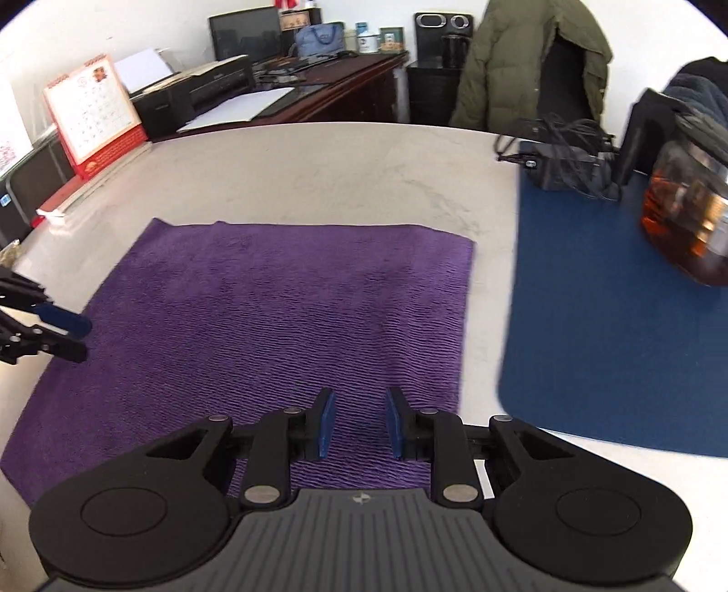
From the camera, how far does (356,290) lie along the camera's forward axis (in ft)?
0.727

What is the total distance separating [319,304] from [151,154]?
25.74 inches

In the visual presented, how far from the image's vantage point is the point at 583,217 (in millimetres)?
261

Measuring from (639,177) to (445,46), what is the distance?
1.406 m

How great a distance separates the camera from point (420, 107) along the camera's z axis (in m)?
1.430

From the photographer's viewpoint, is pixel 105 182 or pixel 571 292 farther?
pixel 105 182

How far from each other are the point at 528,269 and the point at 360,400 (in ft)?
0.508

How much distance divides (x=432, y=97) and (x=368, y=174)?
4.541 feet

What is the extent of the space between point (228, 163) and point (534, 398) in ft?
1.525

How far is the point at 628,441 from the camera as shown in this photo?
136 millimetres

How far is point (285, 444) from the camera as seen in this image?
0.074 m

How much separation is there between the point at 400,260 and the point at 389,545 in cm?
20.7

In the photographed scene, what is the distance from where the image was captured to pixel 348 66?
1.033 m

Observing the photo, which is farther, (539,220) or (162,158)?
(162,158)

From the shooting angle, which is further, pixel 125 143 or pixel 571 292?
pixel 125 143

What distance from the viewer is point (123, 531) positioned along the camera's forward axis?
0.123 feet

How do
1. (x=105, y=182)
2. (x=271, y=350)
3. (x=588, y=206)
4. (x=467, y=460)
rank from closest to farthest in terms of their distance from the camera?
(x=467, y=460), (x=271, y=350), (x=588, y=206), (x=105, y=182)

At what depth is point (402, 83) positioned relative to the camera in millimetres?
1551

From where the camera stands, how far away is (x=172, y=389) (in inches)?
7.43

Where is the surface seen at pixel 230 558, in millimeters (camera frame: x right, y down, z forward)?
(-20, 37, 38)

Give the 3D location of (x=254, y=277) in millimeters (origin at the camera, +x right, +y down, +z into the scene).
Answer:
(-81, -28, 247)

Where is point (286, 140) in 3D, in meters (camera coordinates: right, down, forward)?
(-0.111, -0.257, 0.449)

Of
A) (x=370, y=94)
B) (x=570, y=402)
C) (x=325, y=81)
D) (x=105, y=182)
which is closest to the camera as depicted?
(x=570, y=402)
